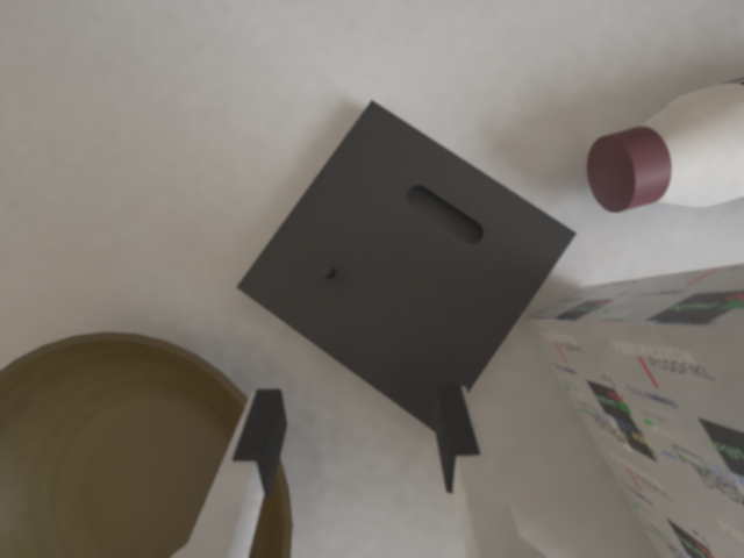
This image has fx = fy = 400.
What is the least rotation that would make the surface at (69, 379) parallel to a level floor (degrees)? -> 48 deg
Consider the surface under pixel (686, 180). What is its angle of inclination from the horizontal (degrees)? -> 51 deg
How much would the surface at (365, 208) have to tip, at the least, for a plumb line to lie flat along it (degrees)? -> 90 deg
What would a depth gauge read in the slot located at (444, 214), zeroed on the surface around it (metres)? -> 0.008m
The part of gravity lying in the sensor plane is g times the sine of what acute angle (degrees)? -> 6 deg
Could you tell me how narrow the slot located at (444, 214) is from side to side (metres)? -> 0.010m
